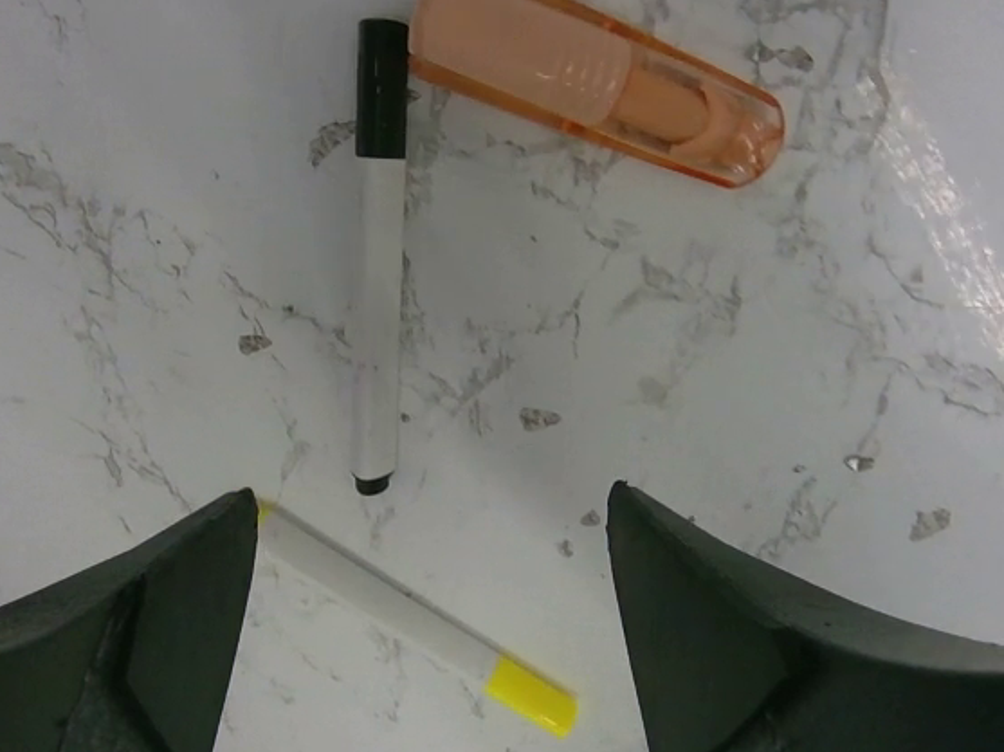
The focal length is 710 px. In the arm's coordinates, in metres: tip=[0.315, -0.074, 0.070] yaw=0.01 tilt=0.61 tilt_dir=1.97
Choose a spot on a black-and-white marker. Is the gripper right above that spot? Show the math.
Black-and-white marker: pixel (381, 91)
Where the gripper would land: (482, 423)
Offset right in the image ≈ -0.022 m
Offset up in the image ≈ 0.086 m
Image right, in the arm's axes = (cos(yaw), sin(yaw)) = (cos(0.01), sin(0.01)) = (1.000, 0.010)
Image up, in the arm's axes = (-sin(yaw), cos(yaw)) = (-0.010, 1.000)
Move = offset right × image right + offset up × image up = -0.022 × (1.000, 0.010) + 0.086 × (-0.010, 1.000) = (-0.023, 0.086) m
Goal = tip + move = (0.315, -0.074) + (-0.023, 0.086) = (0.292, 0.012) m
Length of the move = √((-0.023)² + 0.086²) = 0.089 m
Lined up (within 0.02 m)? 0.089 ≥ 0.02, so no
